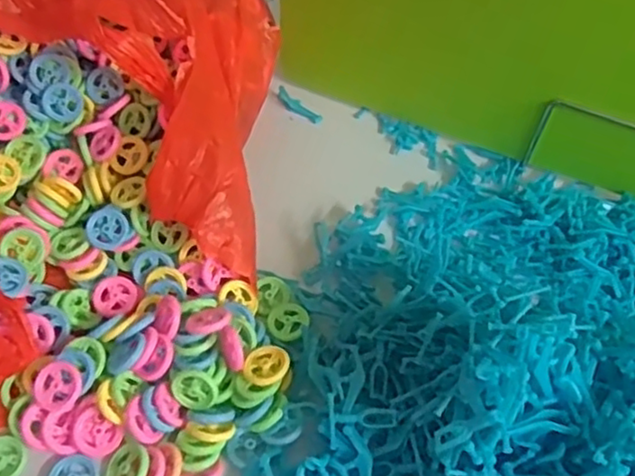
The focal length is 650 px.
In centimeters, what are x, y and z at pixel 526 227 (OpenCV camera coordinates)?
(16.7, -0.9, 52.4)

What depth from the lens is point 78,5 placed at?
0.437 meters

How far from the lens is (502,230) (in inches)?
20.69

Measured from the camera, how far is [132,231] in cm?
47.6

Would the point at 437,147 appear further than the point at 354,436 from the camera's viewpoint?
Yes

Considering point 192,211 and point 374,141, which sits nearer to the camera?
point 192,211

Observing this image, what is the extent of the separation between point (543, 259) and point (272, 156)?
237 mm

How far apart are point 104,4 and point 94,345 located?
234mm

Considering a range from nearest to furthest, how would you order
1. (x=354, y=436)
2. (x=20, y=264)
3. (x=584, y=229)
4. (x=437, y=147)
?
(x=354, y=436)
(x=20, y=264)
(x=584, y=229)
(x=437, y=147)

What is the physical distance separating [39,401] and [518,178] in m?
0.412

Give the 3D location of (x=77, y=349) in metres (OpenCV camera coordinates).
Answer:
(-0.151, 0.070, 0.414)

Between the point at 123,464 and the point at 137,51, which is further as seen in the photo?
the point at 137,51

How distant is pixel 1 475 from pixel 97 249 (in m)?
0.156

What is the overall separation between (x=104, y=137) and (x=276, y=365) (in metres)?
0.218

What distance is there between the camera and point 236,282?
461 mm

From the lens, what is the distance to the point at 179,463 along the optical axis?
389mm

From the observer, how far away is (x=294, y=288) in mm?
483

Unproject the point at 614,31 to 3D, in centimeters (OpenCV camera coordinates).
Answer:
(27.1, -18.8, 58.9)

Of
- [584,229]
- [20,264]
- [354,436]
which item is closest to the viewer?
[354,436]

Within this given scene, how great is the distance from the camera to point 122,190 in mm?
480

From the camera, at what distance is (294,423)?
40.9 centimetres

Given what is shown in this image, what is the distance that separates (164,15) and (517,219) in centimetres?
31.6

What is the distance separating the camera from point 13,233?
447mm
